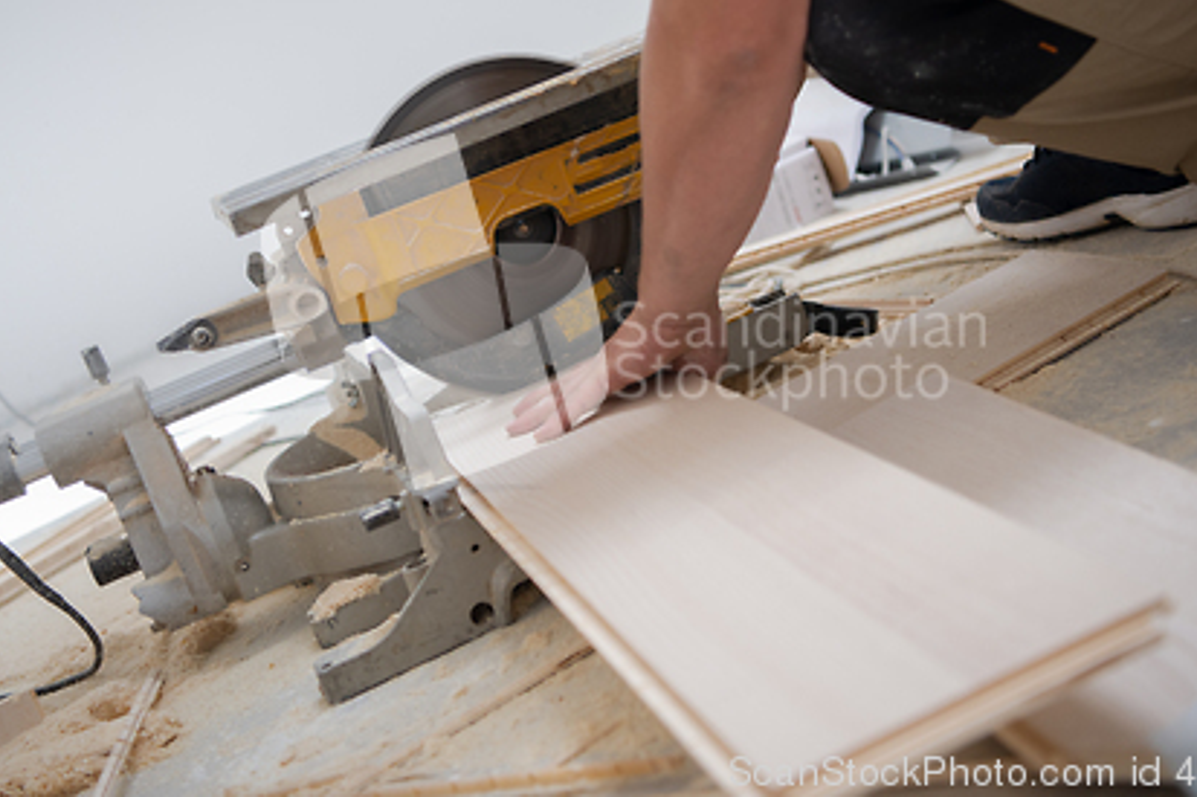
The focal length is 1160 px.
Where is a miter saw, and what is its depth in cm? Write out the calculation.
Location: (384, 305)
Edge pixels: (140, 601), (636, 114)
Span in the image = sqrt((636 - 140)**2 + (601 - 114)**2) = 695 px
True span ~ 55.4 cm
Distance from the camera = focal length * true span / span in the image = 1160 * 55.4 / 695 = 92.5 cm
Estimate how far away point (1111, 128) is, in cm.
75.6
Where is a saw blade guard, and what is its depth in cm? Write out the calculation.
Location: (470, 239)
Edge pixels: (268, 294), (639, 192)
Span in the image = sqrt((639 - 268)**2 + (294 - 192)**2) = 385 px
True span ~ 32.2 cm
Distance from the camera = focal length * true span / span in the image = 1160 * 32.2 / 385 = 97.0 cm
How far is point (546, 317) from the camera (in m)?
1.044
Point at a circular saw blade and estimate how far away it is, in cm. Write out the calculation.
Location: (523, 268)
Edge pixels: (494, 59), (505, 389)
Span in the image = sqrt((505 - 494)**2 + (389 - 59)**2) = 330 px
True span ~ 29.4 cm
Distance from the camera = focal length * true span / span in the image = 1160 * 29.4 / 330 = 103.3 cm
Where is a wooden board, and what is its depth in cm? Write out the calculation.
Location: (978, 334)
Edge pixels: (769, 404), (1160, 268)
Span in the image = sqrt((1160 - 769)**2 + (404 - 268)**2) = 414 px
True span ~ 31.1 cm
Distance from the camera = focal length * true span / span in the image = 1160 * 31.1 / 414 = 87.1 cm
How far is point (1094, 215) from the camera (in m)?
1.054
